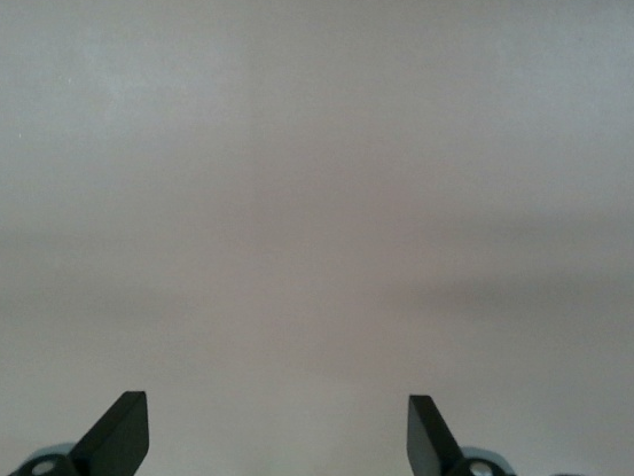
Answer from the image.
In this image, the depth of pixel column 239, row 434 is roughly 65.4 cm.
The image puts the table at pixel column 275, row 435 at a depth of 65.2 cm.
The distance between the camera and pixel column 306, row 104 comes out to 53.7 cm.
